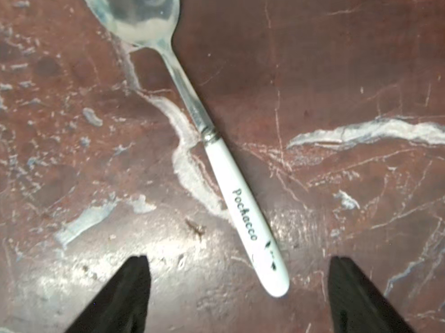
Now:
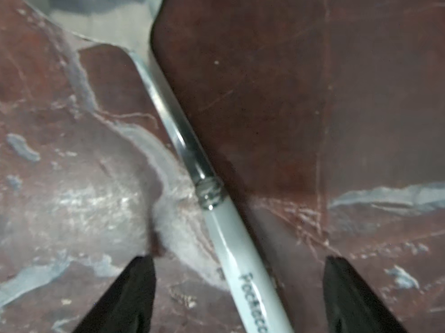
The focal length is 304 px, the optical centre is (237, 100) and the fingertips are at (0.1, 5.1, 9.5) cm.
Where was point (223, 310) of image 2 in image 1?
[224, 236]
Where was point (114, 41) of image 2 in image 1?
[151, 45]
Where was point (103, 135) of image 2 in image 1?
[142, 105]
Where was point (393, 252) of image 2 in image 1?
[336, 179]
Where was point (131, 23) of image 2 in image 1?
[161, 34]
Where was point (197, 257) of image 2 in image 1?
[203, 192]
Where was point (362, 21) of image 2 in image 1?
[289, 26]
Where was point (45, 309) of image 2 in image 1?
[97, 245]
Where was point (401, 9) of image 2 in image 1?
[310, 17]
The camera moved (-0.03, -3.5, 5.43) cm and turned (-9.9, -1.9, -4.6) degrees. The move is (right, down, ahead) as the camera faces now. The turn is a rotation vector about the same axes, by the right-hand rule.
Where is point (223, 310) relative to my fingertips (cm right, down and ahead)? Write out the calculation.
Same point in image 1: (224, 236)
Lens distortion: small
Without the rotation = (224, 236) rotated by (9.9, 1.9, 4.6) degrees = (226, 176)
Disparity in y = 176 - 310 = -134 px
Pixels from centre = 176 - 100 = 76 px
Depth = (focal length * move down - pixels from centre * move ahead) / disparity = (304 * (-3.5) - 76 * 5.43) / (-134) = (-1064 - 412.68) / (-134) = -1476.68 / (-134) = 11.0 cm
Right of the camera: about -0.5 cm
Down from the camera: about 7.1 cm
From the fingertips = (right, down, depth) - fingertips = (-0.5, 7.1, 11.0) - (0.1, 5.1, 9.5) = (-0.6, 2.0, 1.5) cm
Is that point where the fingertips would close? no
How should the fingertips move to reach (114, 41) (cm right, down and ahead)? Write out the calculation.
Same point in image 1: (151, 45)
Lens distortion: small, but non-square pixels can throw off triangulation
Estimated depth: about 7.8 cm
Right of the camera = (x - centre x) * depth / focal length = (114 - 237) * 7.8 / 304 = -3.2 cm
Down from the camera = (y - centre y) * depth / focal length = (41 - 100) * 7.8 / 304 = -1.5 cm
From the fingertips = (right, down, depth) - fingertips = (-3.2, -1.5, 7.8) - (0.1, 5.1, 9.5) = (-3.3, -6.6, -1.7) cm
Is that point where the fingertips would close? no
